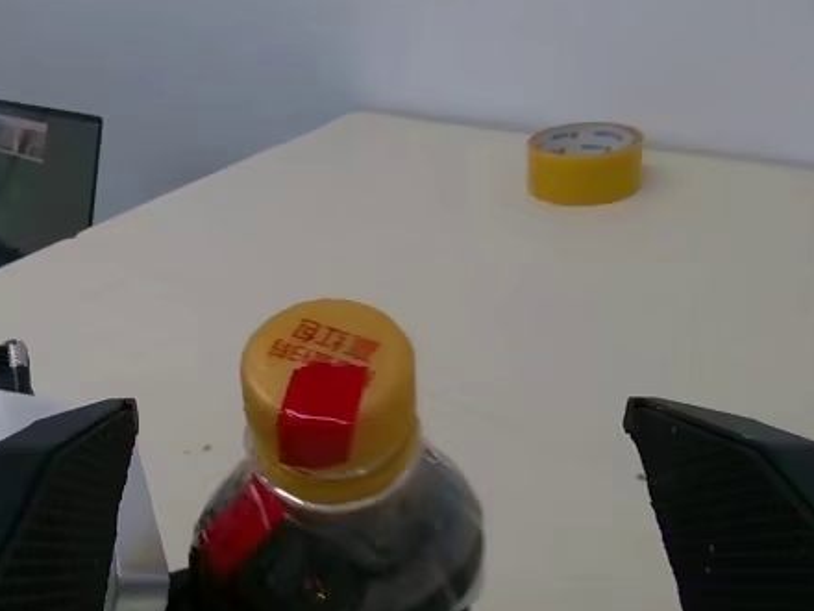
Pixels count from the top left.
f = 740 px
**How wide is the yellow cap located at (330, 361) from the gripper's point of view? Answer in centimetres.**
2.6cm

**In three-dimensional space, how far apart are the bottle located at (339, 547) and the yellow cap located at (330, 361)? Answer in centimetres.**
4.0cm

